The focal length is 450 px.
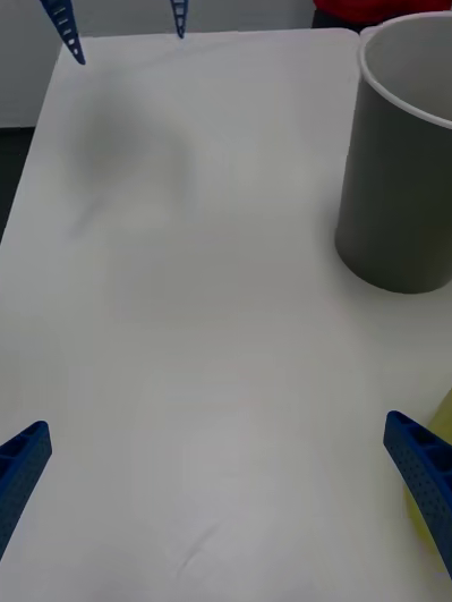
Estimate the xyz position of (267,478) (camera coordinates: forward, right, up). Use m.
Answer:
(0.398, 0.037, -0.160)

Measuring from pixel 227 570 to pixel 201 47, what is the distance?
865 mm

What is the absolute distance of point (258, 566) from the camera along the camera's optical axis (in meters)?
0.357

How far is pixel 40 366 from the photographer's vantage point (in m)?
0.453

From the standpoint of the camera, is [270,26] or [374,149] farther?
[270,26]

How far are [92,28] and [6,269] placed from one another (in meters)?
1.387

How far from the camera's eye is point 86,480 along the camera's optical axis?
389 millimetres

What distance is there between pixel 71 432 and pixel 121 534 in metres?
0.104

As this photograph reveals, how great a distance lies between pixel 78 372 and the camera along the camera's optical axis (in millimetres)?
450

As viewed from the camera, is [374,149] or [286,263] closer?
[374,149]

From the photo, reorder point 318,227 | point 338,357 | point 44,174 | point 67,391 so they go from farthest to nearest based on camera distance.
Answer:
point 44,174 → point 318,227 → point 338,357 → point 67,391

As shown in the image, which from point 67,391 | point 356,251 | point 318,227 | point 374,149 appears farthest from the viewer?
point 318,227

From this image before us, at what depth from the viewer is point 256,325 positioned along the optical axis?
1.617ft

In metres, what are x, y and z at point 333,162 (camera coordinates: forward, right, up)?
(0.661, 0.159, 0.204)

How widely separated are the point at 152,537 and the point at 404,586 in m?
0.208

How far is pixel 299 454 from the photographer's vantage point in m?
0.413

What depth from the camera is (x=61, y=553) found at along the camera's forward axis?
35.5cm

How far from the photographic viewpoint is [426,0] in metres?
1.117

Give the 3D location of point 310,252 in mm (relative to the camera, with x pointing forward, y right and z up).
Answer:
(558, 105, 61)

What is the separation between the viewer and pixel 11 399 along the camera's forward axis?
1.417 feet

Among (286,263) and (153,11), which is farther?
(153,11)

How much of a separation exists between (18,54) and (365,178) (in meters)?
1.707

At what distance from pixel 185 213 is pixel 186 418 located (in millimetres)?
280
